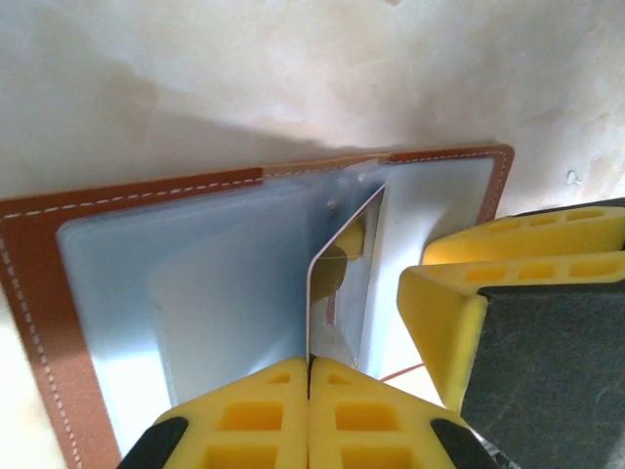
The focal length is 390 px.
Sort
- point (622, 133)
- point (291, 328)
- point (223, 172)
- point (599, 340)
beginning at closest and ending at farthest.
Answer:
1. point (599, 340)
2. point (223, 172)
3. point (291, 328)
4. point (622, 133)

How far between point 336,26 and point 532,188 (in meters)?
0.122

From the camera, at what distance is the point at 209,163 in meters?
0.093

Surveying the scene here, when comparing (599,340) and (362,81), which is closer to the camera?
(599,340)

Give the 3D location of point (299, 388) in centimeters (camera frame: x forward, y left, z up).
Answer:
(7.4, 0.1, -2.9)

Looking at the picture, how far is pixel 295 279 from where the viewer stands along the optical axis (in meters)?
0.120

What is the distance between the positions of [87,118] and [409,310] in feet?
0.319

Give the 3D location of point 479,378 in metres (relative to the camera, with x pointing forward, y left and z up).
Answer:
(0.092, -0.042, -0.034)

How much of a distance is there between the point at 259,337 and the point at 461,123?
97mm

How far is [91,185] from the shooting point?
8.3 centimetres

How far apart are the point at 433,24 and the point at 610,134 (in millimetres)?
131

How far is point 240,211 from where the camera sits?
0.333 ft

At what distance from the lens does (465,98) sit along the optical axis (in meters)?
0.124

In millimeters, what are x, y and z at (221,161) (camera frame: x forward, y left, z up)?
(95, 21, 19)

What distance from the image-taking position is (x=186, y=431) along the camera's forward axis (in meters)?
0.060

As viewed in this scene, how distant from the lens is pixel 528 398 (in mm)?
86

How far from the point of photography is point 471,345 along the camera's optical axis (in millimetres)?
91

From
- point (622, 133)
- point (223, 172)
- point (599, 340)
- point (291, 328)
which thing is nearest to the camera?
point (599, 340)

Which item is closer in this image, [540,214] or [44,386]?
[44,386]

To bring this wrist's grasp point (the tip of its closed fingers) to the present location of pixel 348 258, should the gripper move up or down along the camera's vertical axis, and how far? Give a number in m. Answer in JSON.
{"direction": "up", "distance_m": 0.028}

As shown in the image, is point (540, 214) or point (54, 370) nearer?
point (54, 370)

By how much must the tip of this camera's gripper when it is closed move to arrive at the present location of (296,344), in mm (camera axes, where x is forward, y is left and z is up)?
(40, 4, -3)

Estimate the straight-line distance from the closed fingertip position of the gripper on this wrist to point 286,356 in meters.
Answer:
0.041

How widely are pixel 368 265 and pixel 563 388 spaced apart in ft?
0.219

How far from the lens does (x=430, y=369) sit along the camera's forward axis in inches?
4.19

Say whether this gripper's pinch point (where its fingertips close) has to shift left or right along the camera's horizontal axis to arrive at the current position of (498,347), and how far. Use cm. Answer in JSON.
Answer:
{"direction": "right", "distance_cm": 4.3}

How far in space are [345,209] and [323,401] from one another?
0.062 m
